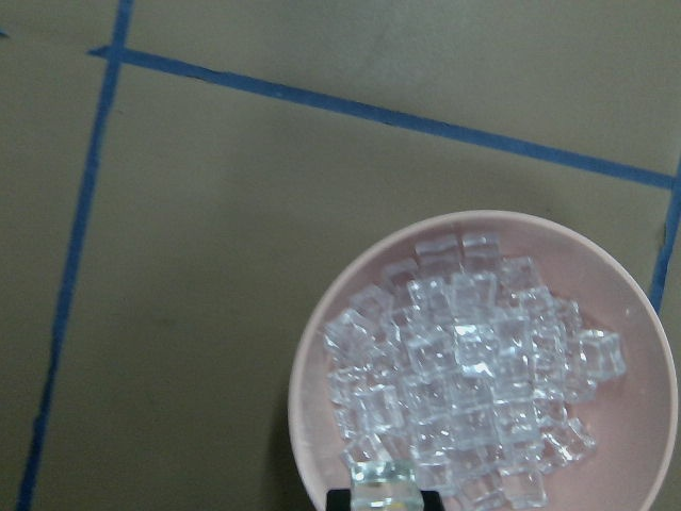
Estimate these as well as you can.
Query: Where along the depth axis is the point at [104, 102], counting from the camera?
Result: 33.7 centimeters or so.
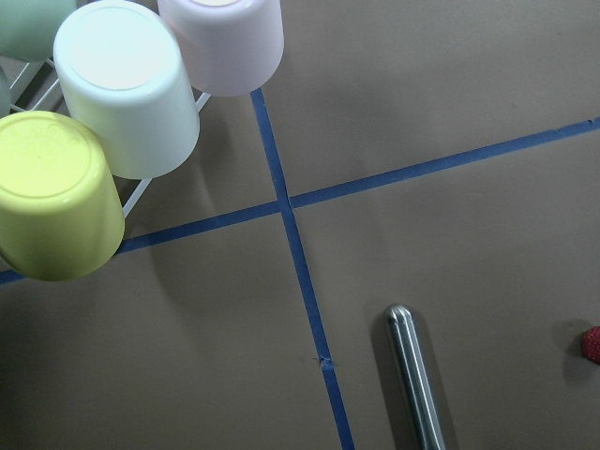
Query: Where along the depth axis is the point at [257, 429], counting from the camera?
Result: 35.6 centimeters or so.
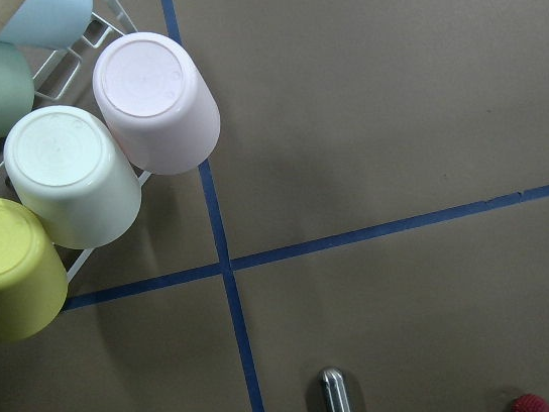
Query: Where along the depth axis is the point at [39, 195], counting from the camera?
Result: 25.6 centimeters or so.
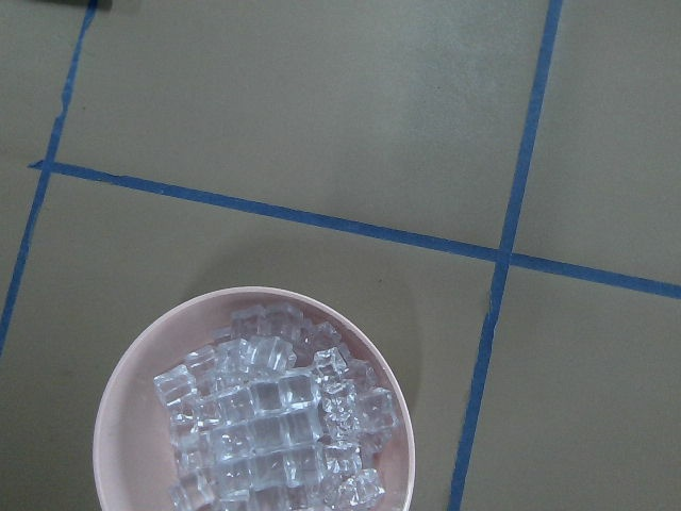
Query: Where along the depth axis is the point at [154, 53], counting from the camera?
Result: 44.0 centimeters or so.
